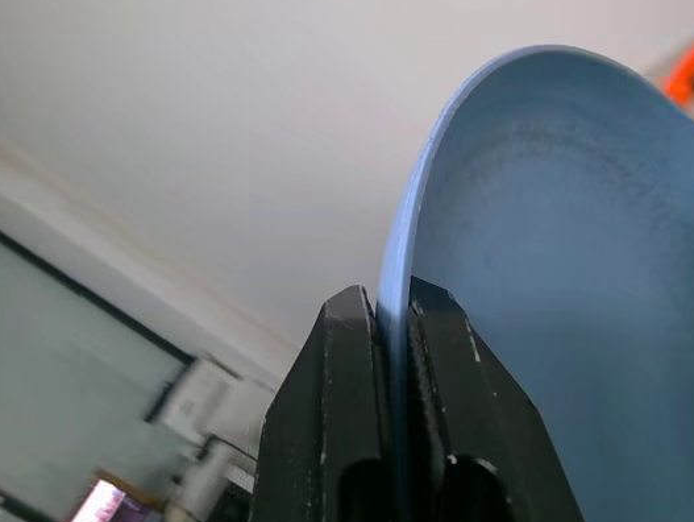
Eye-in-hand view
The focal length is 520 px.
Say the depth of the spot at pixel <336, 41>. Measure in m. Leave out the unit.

0.808

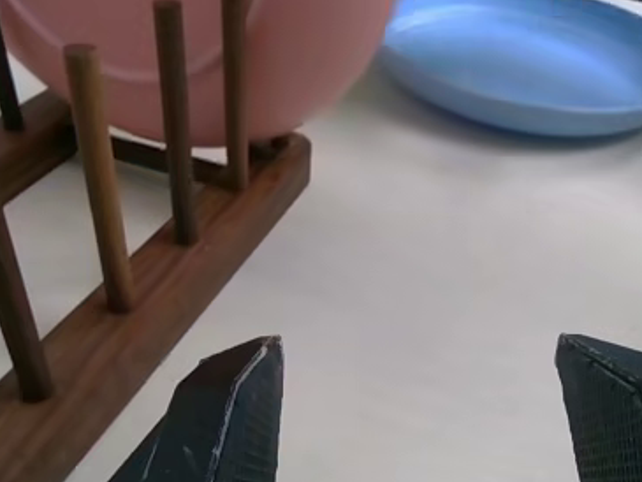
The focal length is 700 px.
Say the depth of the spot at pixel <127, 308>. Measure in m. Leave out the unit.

0.209

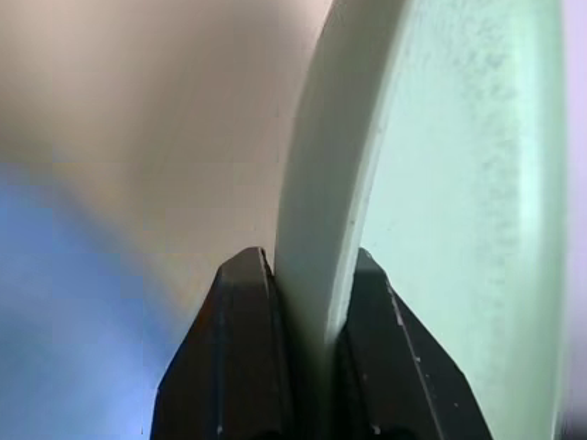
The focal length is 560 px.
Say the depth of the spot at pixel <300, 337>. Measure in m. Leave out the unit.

0.072

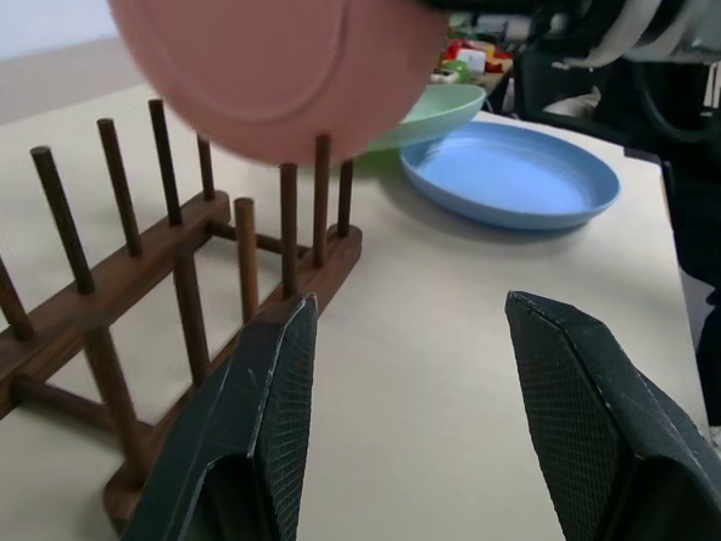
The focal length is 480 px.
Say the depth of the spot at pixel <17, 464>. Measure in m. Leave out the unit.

0.193

